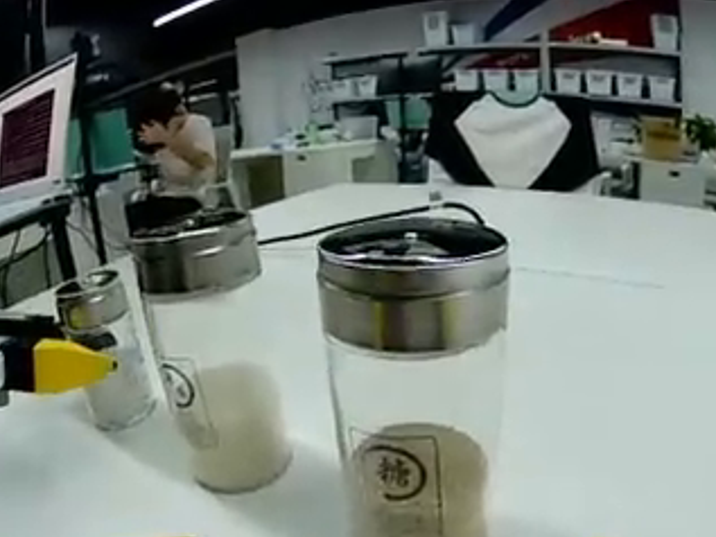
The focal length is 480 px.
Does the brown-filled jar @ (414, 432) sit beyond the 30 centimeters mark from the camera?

Nope.

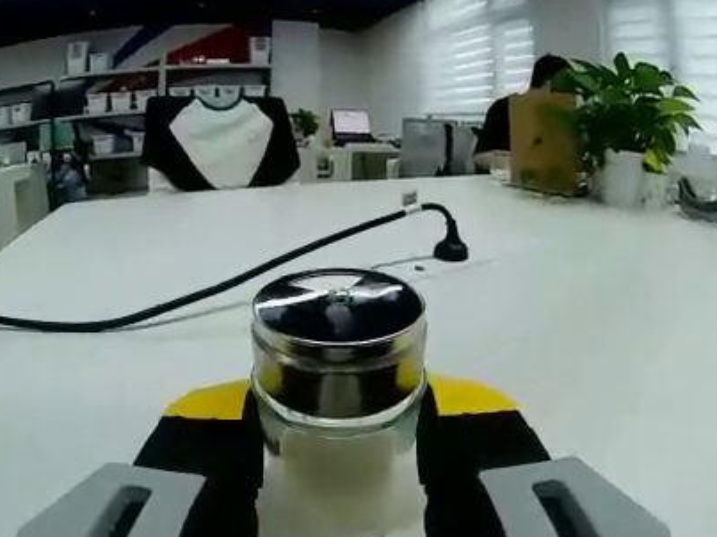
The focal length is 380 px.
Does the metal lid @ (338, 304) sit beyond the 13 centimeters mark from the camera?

Nope.

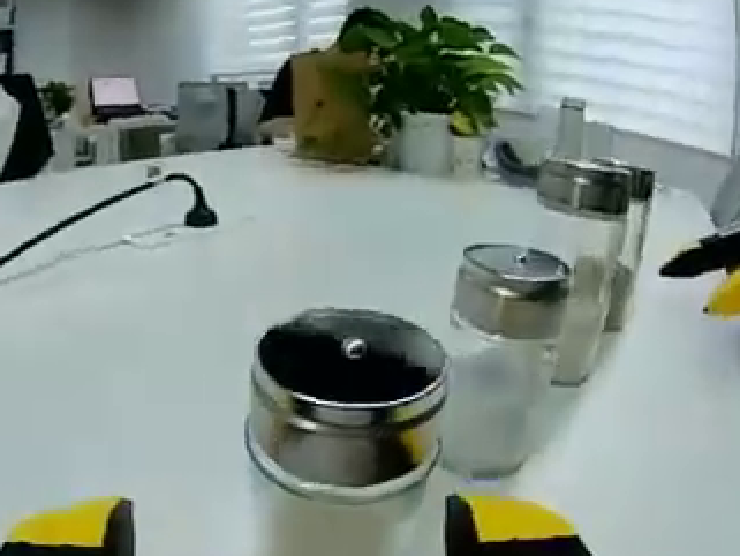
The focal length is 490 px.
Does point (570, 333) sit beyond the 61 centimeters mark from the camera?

Nope.

